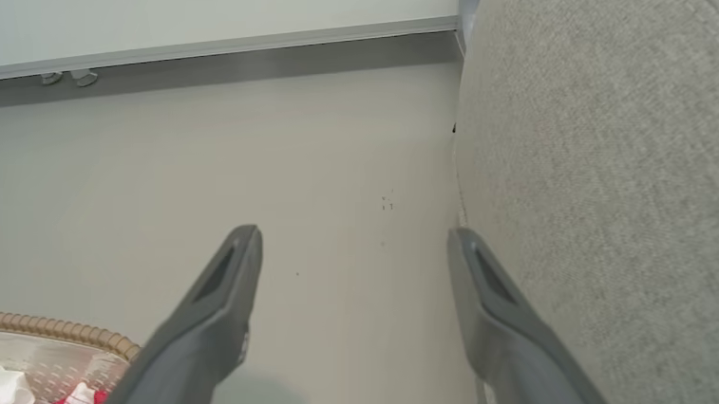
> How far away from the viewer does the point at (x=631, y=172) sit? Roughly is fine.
Around 14 cm
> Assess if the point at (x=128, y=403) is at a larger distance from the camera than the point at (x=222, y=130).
No
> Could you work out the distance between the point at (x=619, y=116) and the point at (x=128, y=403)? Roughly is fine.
Around 15 cm
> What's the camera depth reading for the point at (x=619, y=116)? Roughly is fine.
Around 15 cm
